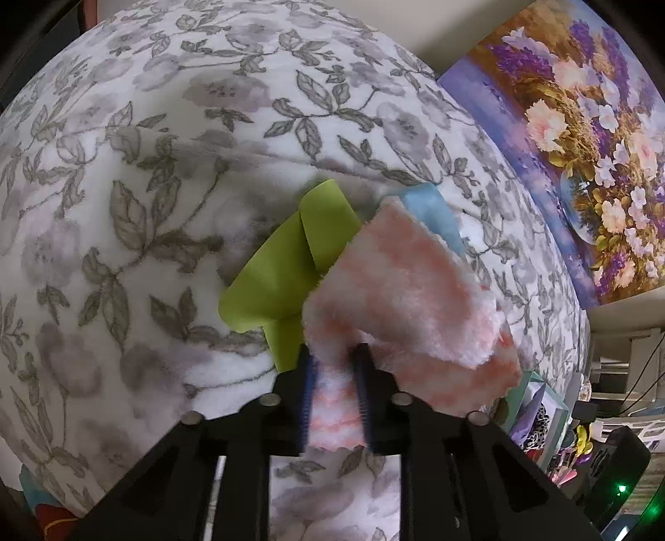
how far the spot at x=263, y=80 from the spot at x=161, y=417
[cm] 26.7 cm.
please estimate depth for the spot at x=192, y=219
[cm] 13.7 cm.
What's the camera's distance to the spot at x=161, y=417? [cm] 11.6 cm.
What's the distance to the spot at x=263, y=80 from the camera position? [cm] 16.2 cm.
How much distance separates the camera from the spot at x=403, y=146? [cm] 20.6 cm.
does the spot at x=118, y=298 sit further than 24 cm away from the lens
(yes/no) No.
